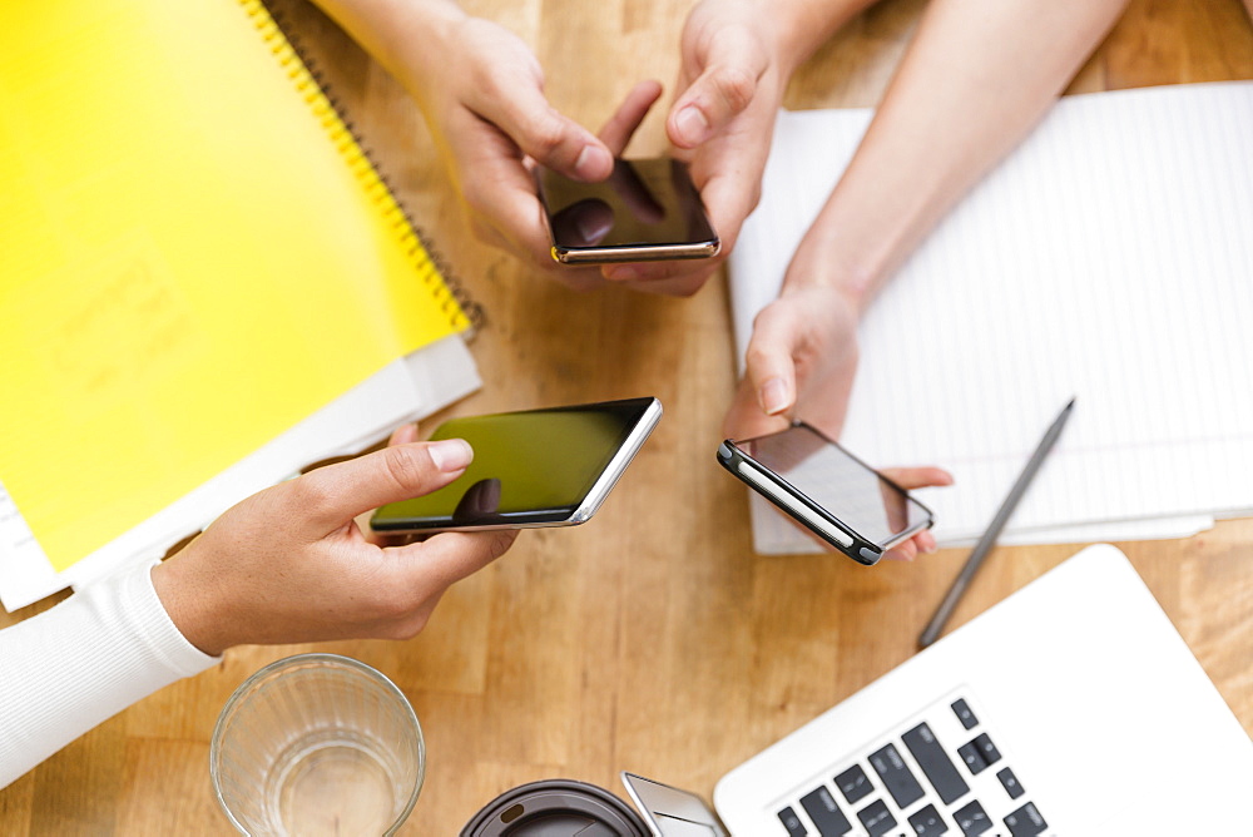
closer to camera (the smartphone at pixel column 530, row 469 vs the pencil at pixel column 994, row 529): The smartphone.
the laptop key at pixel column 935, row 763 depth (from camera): 61 centimeters.
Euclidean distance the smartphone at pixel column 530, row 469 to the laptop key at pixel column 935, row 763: 23 centimeters.
